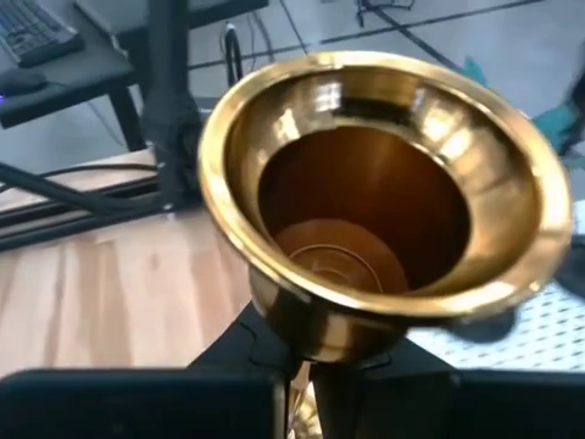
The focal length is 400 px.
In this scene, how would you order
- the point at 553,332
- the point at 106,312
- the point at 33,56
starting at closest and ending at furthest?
the point at 553,332, the point at 106,312, the point at 33,56

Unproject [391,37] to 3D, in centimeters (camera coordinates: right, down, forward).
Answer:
(72.0, -133.1, 294.7)

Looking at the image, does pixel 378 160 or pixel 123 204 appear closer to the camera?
pixel 378 160

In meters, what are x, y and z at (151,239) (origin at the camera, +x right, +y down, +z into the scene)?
(-0.211, 0.030, 0.578)

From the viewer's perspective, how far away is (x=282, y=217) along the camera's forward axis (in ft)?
0.294

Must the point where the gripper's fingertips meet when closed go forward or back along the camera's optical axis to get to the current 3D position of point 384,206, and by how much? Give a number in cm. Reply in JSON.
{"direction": "back", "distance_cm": 1.7}

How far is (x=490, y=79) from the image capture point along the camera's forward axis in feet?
8.216

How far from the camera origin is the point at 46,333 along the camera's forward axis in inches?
18.67

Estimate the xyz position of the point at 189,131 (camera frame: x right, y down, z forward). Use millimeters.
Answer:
(-142, -122, 535)

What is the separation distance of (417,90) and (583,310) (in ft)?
1.063

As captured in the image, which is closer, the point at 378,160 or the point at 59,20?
the point at 378,160

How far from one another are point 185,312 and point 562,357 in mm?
384

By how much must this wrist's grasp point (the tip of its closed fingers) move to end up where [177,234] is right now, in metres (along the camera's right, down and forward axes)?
(-0.175, 0.004, 0.475)

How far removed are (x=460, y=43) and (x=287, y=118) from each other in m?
3.234

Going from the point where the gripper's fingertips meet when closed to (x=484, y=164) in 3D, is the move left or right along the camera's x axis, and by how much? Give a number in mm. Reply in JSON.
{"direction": "right", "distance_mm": 35}

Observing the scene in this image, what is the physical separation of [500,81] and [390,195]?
2.821 meters

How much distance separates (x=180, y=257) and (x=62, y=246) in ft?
0.621

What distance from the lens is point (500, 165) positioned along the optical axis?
0.076 m

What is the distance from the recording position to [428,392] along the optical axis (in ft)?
0.134

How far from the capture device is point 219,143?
0.212ft

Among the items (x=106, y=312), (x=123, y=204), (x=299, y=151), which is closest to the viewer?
(x=299, y=151)

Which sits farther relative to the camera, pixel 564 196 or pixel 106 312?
pixel 106 312

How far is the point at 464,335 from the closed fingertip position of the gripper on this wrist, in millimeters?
242

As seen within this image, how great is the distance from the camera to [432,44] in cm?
284.8

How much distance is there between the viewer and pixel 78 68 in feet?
2.686

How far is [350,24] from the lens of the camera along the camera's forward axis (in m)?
3.120
